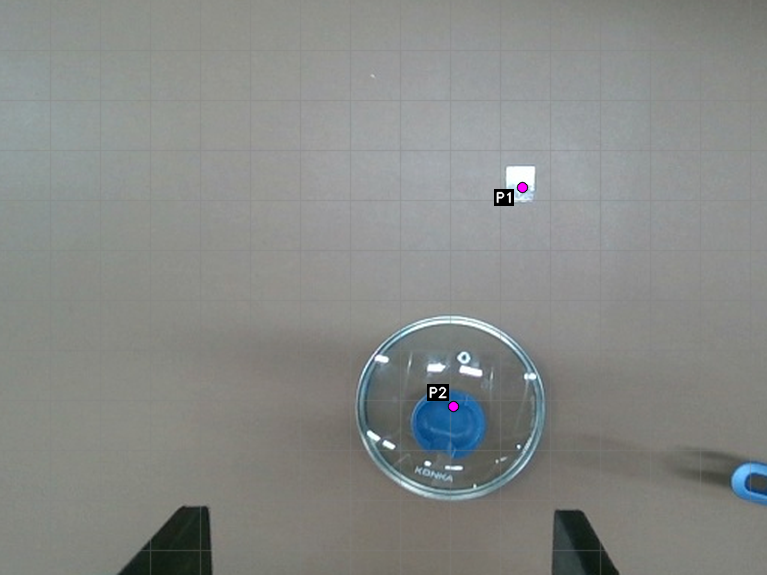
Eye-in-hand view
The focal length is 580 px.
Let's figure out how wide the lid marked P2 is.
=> approx. 17.0 centimetres
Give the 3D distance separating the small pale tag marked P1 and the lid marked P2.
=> approx. 20.0 centimetres
